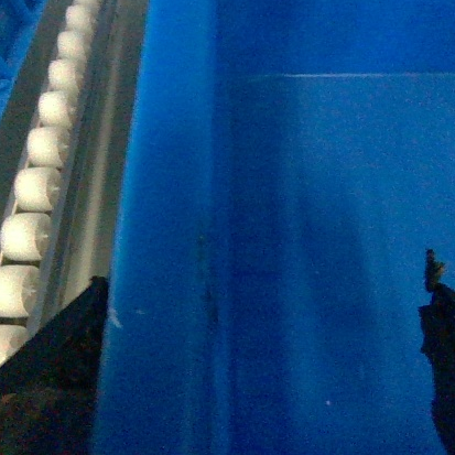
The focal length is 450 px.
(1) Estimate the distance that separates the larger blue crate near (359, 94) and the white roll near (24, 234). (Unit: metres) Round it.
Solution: 0.23 metres
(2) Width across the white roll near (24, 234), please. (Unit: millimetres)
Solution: 28 millimetres
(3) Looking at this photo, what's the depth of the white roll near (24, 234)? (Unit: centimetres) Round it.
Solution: 27 centimetres
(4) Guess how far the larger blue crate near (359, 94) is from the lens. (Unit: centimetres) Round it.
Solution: 29 centimetres
